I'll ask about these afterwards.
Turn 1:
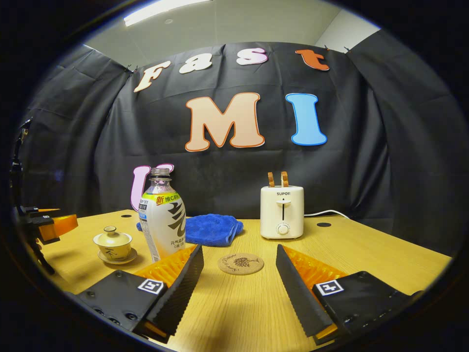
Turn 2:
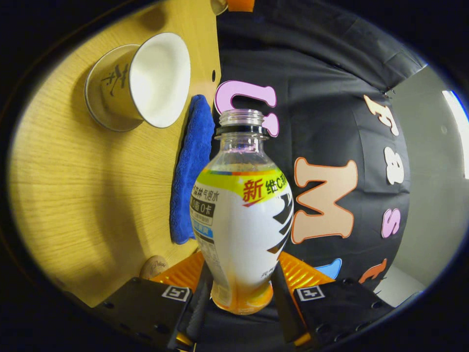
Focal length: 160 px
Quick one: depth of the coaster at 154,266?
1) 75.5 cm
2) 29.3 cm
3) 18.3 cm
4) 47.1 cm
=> 2
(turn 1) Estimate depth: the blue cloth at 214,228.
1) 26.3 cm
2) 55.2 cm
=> 2
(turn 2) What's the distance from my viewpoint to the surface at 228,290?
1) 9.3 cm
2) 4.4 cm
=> 1
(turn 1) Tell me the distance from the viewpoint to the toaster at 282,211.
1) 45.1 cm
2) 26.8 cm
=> 1
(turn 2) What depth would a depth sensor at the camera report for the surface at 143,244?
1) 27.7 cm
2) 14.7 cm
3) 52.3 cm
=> 1
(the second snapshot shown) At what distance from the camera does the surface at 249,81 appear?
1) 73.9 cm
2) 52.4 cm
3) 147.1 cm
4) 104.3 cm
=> 1
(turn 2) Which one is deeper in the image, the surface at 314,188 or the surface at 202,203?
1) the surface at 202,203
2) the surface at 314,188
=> 2
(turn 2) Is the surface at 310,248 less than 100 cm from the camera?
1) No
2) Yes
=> 2
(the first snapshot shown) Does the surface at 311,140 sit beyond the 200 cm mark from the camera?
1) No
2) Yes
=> 1
